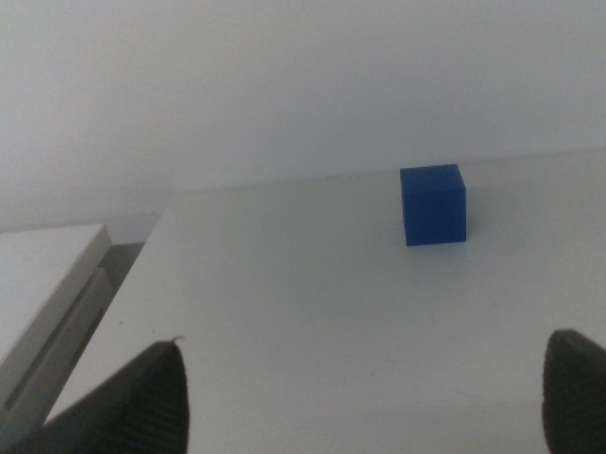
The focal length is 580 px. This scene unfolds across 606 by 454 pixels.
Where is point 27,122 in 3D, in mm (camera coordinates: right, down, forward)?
(-291, -112, 655)

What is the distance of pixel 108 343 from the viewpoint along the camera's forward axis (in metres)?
0.462

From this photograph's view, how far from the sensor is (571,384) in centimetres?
10.1

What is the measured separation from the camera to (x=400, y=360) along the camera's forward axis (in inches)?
15.38

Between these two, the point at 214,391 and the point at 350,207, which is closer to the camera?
the point at 214,391

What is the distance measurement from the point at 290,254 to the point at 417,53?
0.241 meters

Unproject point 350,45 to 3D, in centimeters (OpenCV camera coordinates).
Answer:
(4.7, -18.1, 58.6)

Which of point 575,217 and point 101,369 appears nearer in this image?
point 101,369

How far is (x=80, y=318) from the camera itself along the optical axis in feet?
1.875

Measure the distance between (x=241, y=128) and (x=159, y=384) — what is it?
552mm

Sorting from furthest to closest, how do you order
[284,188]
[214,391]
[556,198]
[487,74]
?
[284,188]
[487,74]
[556,198]
[214,391]

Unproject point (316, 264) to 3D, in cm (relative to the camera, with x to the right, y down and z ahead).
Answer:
(1.2, 3.3, 51.1)

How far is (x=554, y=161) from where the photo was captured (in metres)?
0.608

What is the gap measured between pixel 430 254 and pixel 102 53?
38.4 centimetres

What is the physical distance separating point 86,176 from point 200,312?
288 mm

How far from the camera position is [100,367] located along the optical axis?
43.9 centimetres

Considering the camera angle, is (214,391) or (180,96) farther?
(180,96)

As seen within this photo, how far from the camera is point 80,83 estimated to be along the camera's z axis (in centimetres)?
62.9

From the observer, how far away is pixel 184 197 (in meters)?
0.678

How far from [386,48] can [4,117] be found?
40.9 centimetres

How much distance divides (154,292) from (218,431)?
17.9 cm

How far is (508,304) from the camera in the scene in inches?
16.52

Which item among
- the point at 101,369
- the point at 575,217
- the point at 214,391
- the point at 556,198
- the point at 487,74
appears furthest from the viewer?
the point at 487,74
